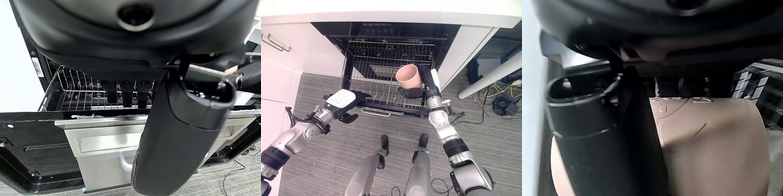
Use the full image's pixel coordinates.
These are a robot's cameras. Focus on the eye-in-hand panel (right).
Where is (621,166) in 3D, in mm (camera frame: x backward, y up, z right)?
(-60, -24, -11)

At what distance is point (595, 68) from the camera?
63 millimetres

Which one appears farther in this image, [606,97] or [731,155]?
[731,155]

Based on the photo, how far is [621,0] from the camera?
0.153 feet

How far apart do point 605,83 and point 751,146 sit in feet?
0.248

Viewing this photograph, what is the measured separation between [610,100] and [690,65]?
0.133 ft

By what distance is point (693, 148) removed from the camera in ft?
0.284

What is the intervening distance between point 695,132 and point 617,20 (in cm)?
6.1

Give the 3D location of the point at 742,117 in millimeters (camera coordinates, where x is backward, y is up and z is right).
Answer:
(-87, -10, 46)

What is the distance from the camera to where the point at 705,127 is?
8.7 centimetres

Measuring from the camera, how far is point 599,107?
2.21 inches

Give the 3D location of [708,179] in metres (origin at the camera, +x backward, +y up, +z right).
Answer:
(-0.085, -0.041, 0.028)

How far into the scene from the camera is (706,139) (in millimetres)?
86

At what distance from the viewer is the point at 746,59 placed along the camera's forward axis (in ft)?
0.218

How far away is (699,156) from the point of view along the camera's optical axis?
8.6 cm

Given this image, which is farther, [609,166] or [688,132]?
[688,132]

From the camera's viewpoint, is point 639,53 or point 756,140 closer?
point 639,53

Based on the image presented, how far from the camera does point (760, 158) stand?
0.085 meters

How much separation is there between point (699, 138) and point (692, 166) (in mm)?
15

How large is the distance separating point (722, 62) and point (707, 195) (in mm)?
66

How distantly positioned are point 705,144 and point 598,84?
0.057 meters
